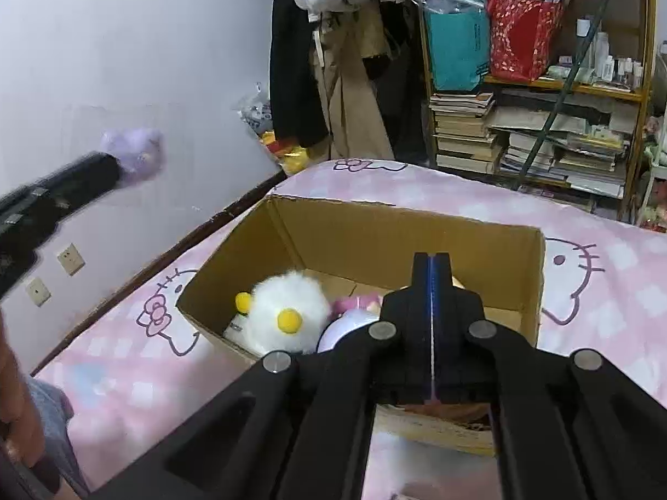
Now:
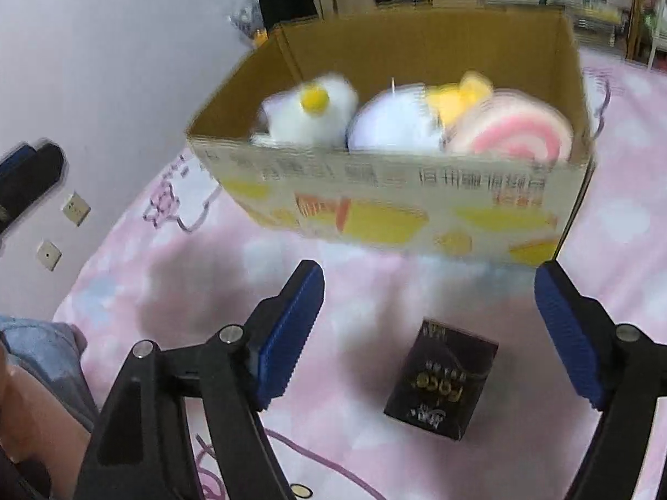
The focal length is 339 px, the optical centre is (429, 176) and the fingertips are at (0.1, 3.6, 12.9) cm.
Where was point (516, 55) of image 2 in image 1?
[489, 262]
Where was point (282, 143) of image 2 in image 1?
[257, 350]
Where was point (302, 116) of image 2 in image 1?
[277, 330]
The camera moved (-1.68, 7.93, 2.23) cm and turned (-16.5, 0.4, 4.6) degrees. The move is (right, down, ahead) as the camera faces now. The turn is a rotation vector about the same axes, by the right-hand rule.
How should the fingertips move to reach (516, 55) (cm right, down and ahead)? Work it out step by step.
Match in image 1: (489, 262)
Lens distortion: too large to triangulate
Depth ≈ 24.0 cm
Right of the camera ≈ 6.6 cm
Down from the camera ≈ -9.2 cm
Offset = (right, down, depth) − fingertips = (6.6, -9.2, 24.0) − (0.1, 3.6, 12.9) = (6.5, -12.8, 11.1) cm
Would the fingertips close on that exact spot? no
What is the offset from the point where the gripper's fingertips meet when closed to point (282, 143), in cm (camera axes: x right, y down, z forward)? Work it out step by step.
Match in image 1: (257, 350)
Lens distortion: too large to triangulate
Depth ≈ 19.2 cm
Right of the camera ≈ -8.9 cm
Down from the camera ≈ -2.0 cm
Offset = (right, down, depth) − fingertips = (-8.9, -2.0, 19.2) − (0.1, 3.6, 12.9) = (-9.0, -5.6, 6.3) cm
Would the fingertips close on that exact spot? no
